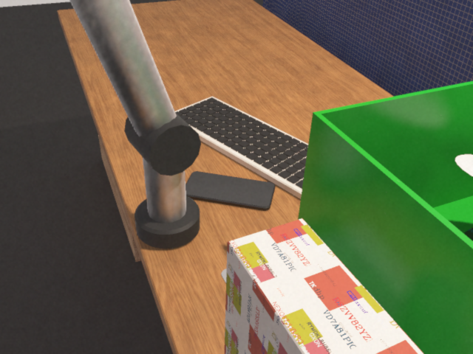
what depth is the phone located at <230, 190> at
(in cm)
Approximately 78.5 centimeters.
how far is it the point at <395, 65> to the point at <23, 304>
(in cm)
My estimate is 140.0 centimeters.
Out of the point at <21, 25> and the point at <425, 349>, which one is the farther away?
That would be the point at <21, 25>.
Tell me how far into the scene the point at <447, 202> sits, measured from the camera. (in cm)
The depth is 78.0 centimeters.
What distance is there between the point at <205, 167> and the phone located at <230, 190> in cm?
I get 8.8 centimeters.
Distance from camera to the point at <23, 304> minus distance to the point at <205, 167>: what is it in cm?
The gap is 78.5 centimeters.
nearer the camera? the point at <395, 65> or the point at <323, 220>
The point at <323, 220> is closer to the camera.
What's the spatial distance between the point at <21, 25> and the point at <425, 349> in cm?
roughly 416.0 centimeters
